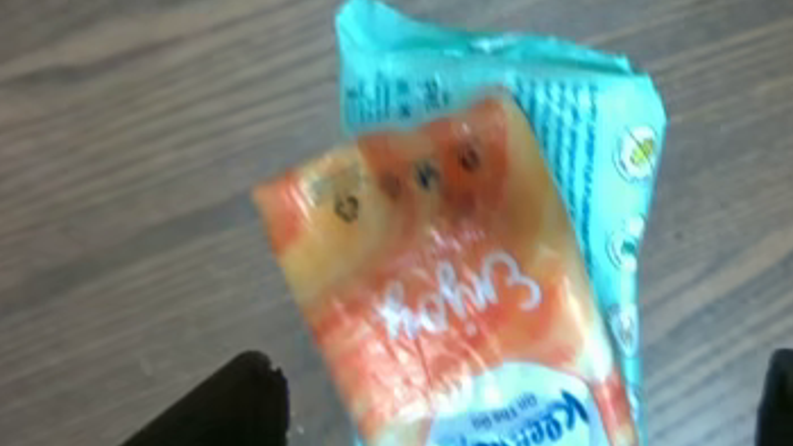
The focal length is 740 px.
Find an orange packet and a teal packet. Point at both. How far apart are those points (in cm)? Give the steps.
Orange packet: pixel (420, 232), depth ≈ 13.4 cm
Teal packet: pixel (420, 66), depth ≈ 15.7 cm
Offset across the image ≈ 3.2 cm
Depth offset = 15.7 − 13.4 = 2.3 cm
Straight-line distance = √(offset across the image² + depth offset²) = √(3.2² + 2.3²) = 3.9 cm
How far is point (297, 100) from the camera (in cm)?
26.2
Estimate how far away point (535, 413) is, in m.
0.14
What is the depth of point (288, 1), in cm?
26.0
